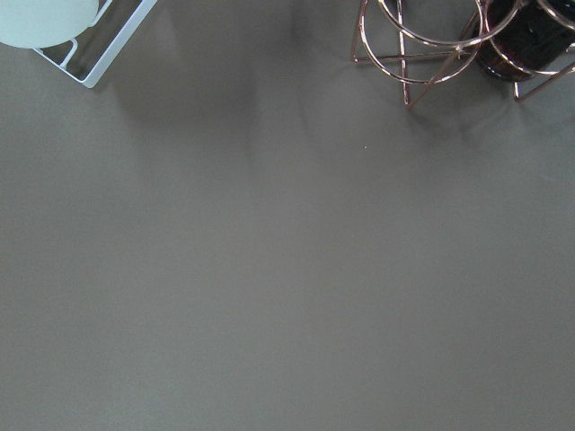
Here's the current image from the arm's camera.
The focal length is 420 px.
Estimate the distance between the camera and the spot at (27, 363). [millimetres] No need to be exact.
~358 millimeters
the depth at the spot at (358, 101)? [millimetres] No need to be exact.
~355 millimeters
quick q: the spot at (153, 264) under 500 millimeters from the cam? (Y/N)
Y
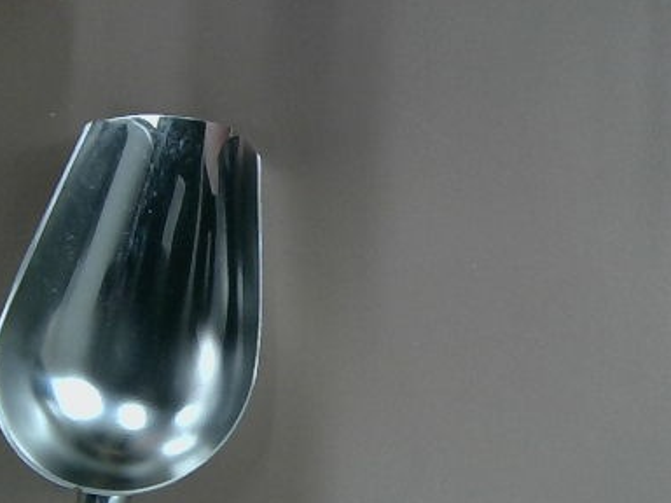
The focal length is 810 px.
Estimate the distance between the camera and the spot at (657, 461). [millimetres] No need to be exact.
~319 millimeters
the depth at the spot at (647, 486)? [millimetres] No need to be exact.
~319 millimeters
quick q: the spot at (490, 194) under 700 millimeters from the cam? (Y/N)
Y
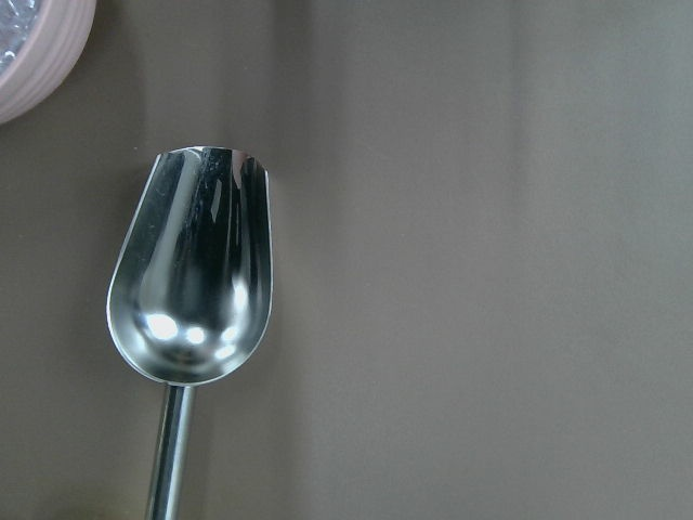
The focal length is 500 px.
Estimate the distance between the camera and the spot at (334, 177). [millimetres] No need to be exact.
~325 millimeters
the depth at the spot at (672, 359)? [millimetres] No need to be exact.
~330 millimeters
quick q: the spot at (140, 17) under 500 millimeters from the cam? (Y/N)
Y
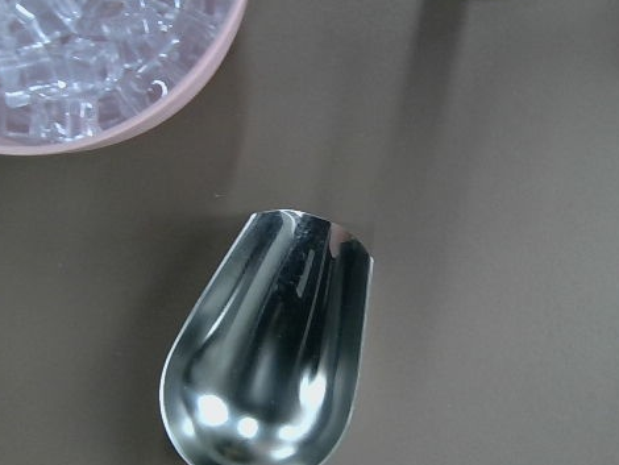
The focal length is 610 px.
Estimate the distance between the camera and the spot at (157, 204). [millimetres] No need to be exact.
~348 millimeters
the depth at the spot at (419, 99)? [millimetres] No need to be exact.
~349 millimeters
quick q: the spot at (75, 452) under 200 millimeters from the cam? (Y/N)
N
